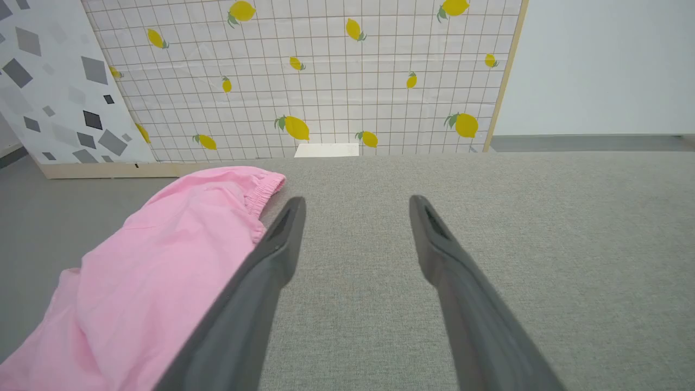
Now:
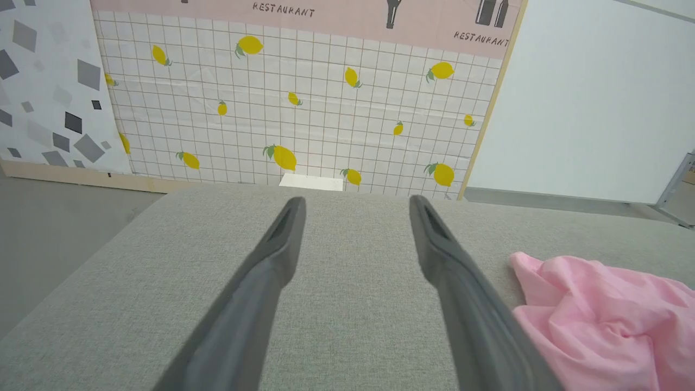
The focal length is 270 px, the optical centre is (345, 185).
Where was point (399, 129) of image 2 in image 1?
[412, 81]
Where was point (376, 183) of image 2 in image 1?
[393, 143]
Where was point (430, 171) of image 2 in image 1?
[451, 124]
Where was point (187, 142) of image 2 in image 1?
[200, 124]
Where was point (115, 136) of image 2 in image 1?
[133, 128]
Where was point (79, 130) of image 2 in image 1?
[99, 126]
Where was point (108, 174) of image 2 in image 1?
[135, 164]
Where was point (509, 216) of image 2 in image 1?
[537, 165]
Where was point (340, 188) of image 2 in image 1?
[356, 152]
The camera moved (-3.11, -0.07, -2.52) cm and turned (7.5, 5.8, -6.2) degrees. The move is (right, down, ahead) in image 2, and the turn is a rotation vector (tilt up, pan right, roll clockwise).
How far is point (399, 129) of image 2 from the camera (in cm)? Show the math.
Same point in image 1: (412, 81)
Lens distortion: small
Corrected for the turn = (412, 81) rotated by (-7.5, -5.8, 6.2) degrees = (390, 127)
Shift in x = 390 - 399 = -9 px, too small to triangulate
Estimated depth ~ 86.7 cm
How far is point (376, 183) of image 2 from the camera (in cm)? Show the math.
Same point in image 1: (393, 143)
Lens distortion: small
Corrected for the turn = (393, 143) rotated by (-7.5, -5.8, 6.2) degrees = (367, 183)
Shift in x = 367 - 376 = -9 px, too small to triangulate
Estimated depth ~ 95.9 cm
